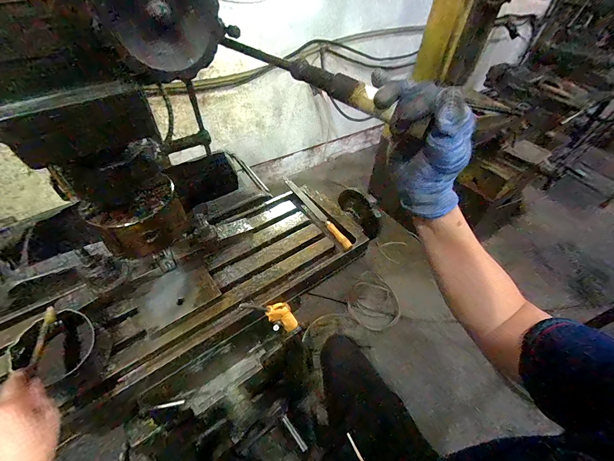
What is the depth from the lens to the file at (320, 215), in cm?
68.3
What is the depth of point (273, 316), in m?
0.543
